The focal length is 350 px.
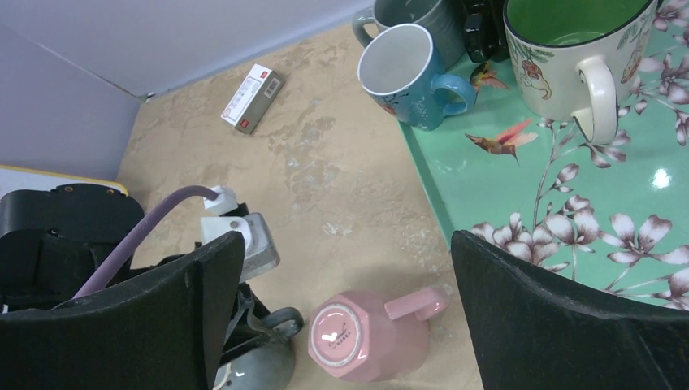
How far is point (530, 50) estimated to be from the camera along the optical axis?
276 millimetres

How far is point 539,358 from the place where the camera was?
0.267 feet

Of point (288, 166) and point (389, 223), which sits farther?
point (288, 166)

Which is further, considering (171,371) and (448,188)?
(448,188)

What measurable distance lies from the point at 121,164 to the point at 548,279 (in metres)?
0.934

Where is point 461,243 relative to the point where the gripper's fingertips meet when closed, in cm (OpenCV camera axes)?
(4.4, 0.1, -1.2)

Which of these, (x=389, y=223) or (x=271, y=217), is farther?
(x=271, y=217)

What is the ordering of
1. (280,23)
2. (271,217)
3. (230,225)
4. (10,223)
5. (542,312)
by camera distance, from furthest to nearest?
(280,23) > (271,217) > (230,225) > (10,223) > (542,312)

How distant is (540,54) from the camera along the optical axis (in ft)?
0.894

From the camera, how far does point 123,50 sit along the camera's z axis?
0.731 meters

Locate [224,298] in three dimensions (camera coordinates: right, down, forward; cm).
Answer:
(-4.5, 3.5, 12.6)

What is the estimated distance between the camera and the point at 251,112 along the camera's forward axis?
0.581 m

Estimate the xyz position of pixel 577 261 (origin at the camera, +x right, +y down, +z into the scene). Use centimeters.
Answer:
(19.6, 5.2, 30.3)

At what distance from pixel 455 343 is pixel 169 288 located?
0.309 m

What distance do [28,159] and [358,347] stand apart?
0.807 metres

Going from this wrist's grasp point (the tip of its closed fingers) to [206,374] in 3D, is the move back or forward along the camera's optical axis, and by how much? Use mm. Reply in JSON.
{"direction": "back", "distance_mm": 39}

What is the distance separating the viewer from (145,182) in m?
0.729

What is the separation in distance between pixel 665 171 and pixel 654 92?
78 millimetres

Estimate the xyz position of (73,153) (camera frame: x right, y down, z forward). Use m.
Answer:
(-0.611, -0.103, 0.767)

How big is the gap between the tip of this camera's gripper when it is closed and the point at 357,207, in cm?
29.2

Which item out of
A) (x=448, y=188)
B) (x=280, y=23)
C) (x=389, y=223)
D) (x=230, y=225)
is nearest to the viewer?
(x=230, y=225)

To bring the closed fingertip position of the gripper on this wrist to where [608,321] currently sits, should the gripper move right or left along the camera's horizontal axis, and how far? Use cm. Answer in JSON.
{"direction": "right", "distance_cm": 4.5}

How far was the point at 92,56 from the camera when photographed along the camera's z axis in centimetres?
75.6

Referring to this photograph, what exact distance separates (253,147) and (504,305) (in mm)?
542

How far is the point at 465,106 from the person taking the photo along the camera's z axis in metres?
0.358

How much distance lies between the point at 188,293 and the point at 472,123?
365 mm

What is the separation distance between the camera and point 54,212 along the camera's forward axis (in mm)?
194
